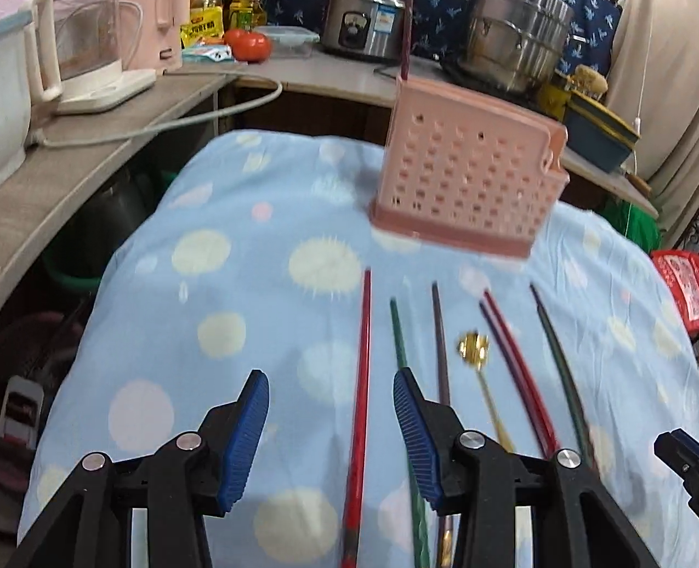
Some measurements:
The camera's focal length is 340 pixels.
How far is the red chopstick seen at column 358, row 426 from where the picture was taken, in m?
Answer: 0.195 m
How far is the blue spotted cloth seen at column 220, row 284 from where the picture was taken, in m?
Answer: 0.248 m
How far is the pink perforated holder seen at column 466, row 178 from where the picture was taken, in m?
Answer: 0.284 m
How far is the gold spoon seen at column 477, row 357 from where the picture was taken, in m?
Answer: 0.242 m
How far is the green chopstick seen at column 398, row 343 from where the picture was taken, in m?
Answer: 0.242 m
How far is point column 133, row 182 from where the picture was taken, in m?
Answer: 0.465 m
